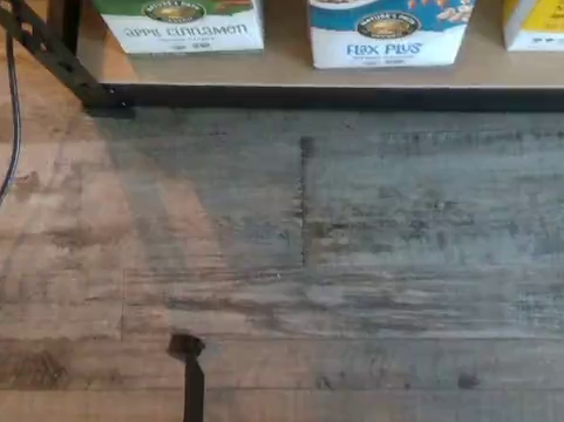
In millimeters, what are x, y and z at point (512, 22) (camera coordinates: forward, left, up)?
(606, -197, 160)

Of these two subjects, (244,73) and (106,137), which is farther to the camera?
(106,137)

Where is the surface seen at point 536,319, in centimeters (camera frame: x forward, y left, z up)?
(66.1, -24.2, -10.3)

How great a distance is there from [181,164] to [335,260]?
185mm

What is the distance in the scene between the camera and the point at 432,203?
690 mm

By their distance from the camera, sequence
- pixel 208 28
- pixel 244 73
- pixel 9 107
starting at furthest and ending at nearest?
pixel 9 107, pixel 244 73, pixel 208 28

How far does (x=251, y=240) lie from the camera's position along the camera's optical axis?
0.701 metres

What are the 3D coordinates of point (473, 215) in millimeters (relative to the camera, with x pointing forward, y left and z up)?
(685, -187, -4)

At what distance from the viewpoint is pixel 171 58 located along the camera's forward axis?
0.656 m

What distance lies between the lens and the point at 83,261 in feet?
2.343

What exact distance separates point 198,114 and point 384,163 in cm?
19.5

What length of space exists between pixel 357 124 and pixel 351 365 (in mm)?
238

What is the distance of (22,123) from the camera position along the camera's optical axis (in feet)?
2.456

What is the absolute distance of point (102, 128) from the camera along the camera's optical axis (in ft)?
2.420

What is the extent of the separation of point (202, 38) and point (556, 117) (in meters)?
0.351

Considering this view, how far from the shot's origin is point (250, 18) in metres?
0.587

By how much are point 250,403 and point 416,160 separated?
289 mm

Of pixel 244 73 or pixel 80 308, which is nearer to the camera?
pixel 244 73

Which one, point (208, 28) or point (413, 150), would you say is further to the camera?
point (413, 150)

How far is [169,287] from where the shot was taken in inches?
27.59

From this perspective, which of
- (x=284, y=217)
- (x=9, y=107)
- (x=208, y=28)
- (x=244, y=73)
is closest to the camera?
(x=208, y=28)

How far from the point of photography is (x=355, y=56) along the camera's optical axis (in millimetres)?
609

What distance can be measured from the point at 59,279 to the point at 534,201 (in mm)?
474
